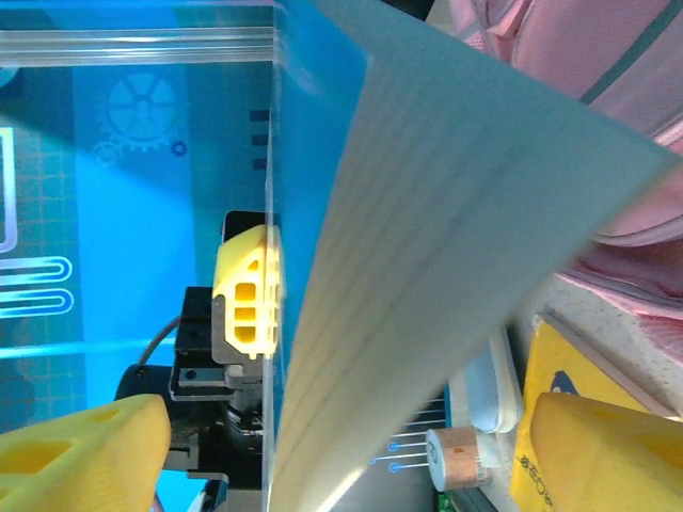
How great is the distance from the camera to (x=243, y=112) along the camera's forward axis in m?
0.729

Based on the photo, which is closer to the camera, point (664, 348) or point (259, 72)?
point (664, 348)

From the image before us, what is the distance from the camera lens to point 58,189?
2.272ft

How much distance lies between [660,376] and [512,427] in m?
0.178

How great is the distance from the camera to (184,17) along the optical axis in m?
0.660

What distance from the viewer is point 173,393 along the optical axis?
228 millimetres

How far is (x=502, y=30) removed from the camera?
0.305 m

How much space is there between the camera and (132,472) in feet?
0.253

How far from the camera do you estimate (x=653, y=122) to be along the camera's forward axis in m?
0.172

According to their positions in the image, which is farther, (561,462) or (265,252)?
(265,252)

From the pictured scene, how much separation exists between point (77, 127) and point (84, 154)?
48 mm

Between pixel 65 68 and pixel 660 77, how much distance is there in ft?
2.764

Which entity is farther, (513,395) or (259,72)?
(259,72)

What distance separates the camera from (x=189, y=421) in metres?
0.272

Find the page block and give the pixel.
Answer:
(448, 267)

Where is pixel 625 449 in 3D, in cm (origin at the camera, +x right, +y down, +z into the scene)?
(4.4, 3.0, 6.5)

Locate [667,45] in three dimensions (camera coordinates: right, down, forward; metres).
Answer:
(0.134, -0.089, 0.171)

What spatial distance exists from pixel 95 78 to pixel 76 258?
310mm
